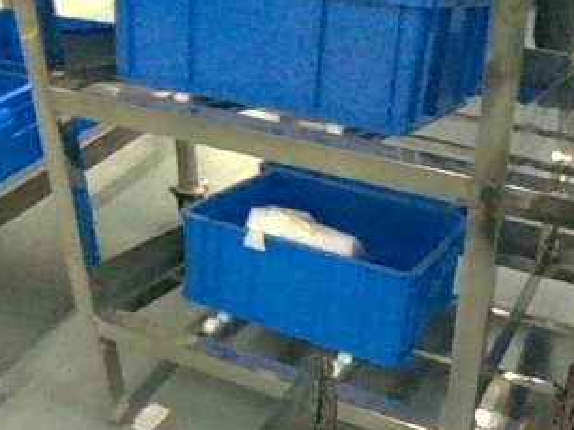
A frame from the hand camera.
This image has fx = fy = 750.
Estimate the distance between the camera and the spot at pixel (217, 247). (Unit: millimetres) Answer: 1250
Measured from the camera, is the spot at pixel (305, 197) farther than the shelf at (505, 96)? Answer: Yep.
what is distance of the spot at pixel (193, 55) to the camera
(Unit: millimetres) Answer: 1026
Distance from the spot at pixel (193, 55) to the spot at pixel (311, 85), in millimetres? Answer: 179
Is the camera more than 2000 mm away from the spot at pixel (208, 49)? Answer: Nope.
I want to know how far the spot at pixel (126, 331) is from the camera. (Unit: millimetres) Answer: 1276
